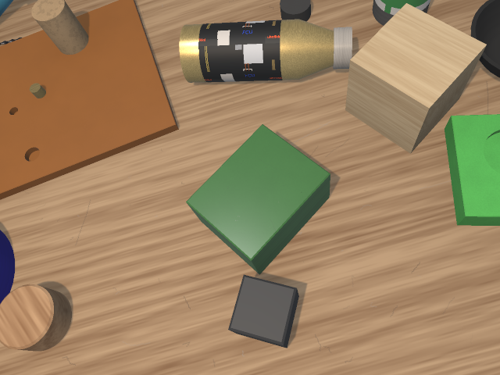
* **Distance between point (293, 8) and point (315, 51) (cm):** 7
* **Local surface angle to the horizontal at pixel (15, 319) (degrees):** 0
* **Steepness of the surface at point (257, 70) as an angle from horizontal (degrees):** 79
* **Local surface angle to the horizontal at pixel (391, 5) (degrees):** 90
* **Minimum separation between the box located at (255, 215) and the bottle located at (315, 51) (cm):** 5
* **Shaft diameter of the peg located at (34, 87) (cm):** 1
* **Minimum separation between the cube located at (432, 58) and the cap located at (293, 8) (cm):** 8
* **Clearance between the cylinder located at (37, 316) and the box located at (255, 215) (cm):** 11
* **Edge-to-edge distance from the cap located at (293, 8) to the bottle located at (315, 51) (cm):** 2
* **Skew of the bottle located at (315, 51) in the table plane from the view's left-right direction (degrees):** 4
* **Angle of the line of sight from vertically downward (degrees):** 24
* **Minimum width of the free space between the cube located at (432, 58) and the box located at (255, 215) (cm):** 6
